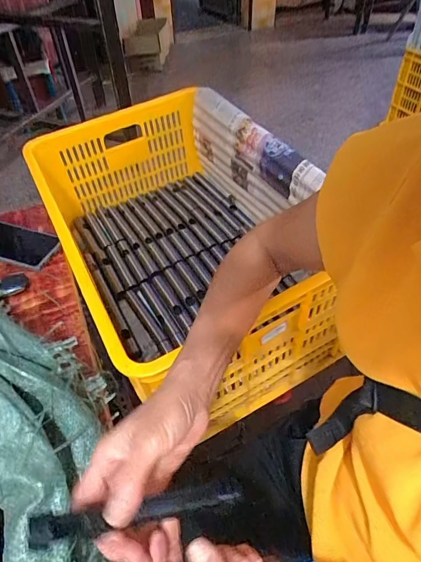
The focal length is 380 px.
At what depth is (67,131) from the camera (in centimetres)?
76.4

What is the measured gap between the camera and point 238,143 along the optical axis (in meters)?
0.748

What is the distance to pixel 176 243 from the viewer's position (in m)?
0.820

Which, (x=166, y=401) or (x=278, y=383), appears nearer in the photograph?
(x=166, y=401)

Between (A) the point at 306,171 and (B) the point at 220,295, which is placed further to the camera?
(A) the point at 306,171

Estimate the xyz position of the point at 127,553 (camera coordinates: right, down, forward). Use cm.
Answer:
(-5.5, 17.8, 24.8)

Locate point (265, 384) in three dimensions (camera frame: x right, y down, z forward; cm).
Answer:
(9.5, 17.7, 65.6)

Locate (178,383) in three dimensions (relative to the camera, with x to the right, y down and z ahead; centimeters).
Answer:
(-2.6, 8.3, 30.8)

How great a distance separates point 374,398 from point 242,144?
570 millimetres

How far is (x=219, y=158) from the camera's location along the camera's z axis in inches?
33.89

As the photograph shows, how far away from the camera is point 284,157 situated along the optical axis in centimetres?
66.3

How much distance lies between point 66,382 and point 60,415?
1.56 inches

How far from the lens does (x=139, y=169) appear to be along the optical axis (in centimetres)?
91.6

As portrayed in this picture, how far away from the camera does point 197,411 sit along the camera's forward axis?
0.307 m

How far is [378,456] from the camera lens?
277mm

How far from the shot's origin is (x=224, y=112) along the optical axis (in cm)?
78.6

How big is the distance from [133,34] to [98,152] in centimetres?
183.8

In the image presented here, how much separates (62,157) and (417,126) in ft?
2.398

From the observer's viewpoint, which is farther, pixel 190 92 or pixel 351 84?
pixel 351 84

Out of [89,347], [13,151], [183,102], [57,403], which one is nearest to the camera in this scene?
[57,403]

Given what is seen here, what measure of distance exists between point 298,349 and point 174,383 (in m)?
0.371

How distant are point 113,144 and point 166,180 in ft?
0.550

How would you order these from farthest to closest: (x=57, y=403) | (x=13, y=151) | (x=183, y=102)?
1. (x=13, y=151)
2. (x=183, y=102)
3. (x=57, y=403)
